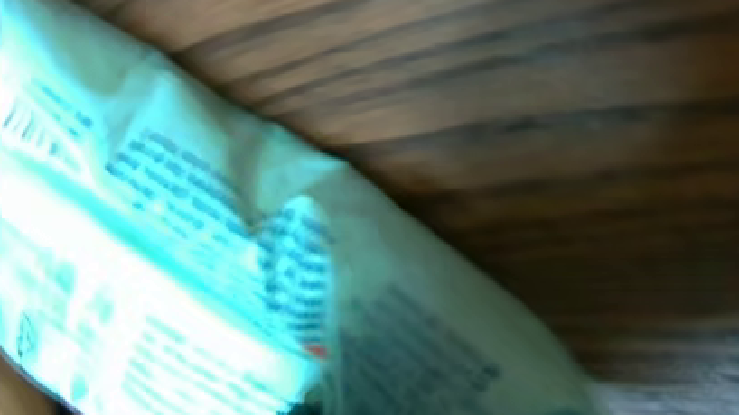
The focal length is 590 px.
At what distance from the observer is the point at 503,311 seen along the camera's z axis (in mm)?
89

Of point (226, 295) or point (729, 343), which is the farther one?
point (226, 295)

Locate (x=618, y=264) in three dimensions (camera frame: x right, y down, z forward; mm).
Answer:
(36, 8, 85)

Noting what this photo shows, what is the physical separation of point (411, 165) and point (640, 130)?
34mm

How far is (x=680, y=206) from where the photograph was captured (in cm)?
7.9

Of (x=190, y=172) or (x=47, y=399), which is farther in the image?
(x=47, y=399)

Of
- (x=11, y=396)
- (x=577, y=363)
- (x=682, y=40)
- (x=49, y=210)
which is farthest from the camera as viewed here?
(x=11, y=396)

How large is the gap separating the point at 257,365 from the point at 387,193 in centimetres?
3.9

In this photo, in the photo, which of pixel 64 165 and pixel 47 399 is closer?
pixel 64 165

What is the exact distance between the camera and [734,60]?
7.0 centimetres

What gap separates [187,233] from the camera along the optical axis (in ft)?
0.336

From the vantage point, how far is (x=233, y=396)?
10.9cm

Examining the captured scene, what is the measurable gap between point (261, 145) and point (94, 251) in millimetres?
41

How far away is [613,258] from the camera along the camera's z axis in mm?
85

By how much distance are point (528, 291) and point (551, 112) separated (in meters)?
0.029

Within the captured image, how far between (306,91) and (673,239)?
60mm

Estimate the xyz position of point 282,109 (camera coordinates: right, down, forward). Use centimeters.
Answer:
(-1.5, -1.7, 10.0)

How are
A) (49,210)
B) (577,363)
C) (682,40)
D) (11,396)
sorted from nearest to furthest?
(682,40) → (577,363) → (49,210) → (11,396)

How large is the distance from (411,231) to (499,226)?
14 mm

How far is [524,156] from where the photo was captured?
8.5 cm

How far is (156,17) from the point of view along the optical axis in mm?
105

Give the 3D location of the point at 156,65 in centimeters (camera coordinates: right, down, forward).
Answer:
(-3.8, -2.5, 10.5)

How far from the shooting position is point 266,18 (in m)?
0.096
